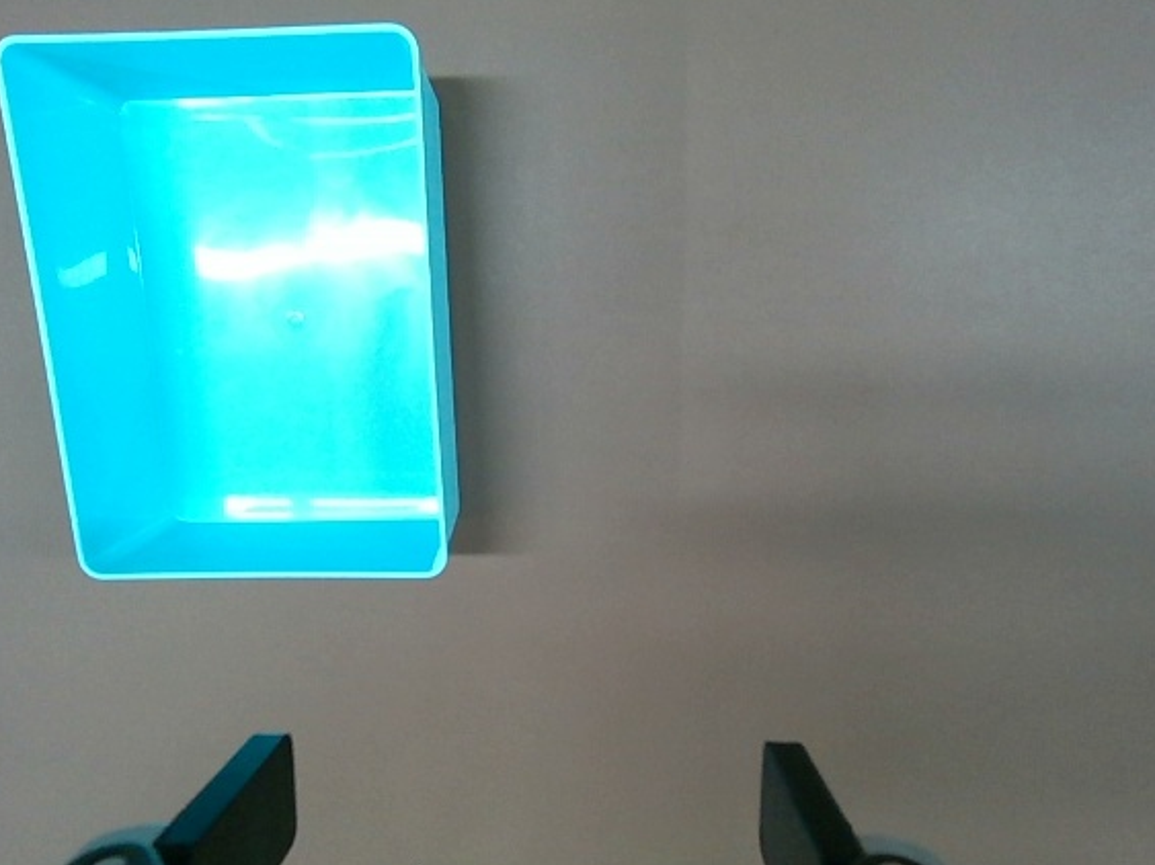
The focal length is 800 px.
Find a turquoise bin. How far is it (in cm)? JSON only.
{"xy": [232, 199], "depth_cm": 55.1}
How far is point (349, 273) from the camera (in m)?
0.56
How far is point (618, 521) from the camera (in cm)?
59.6
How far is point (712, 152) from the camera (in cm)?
53.6
